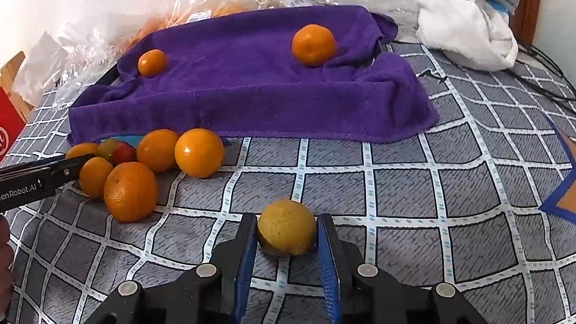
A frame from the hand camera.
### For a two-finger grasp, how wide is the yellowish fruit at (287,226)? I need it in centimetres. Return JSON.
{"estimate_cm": 2.5}

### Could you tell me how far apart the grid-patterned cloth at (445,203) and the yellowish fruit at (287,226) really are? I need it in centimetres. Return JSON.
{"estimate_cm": 9.4}

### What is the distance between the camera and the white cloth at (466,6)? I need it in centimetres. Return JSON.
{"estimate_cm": 19.2}

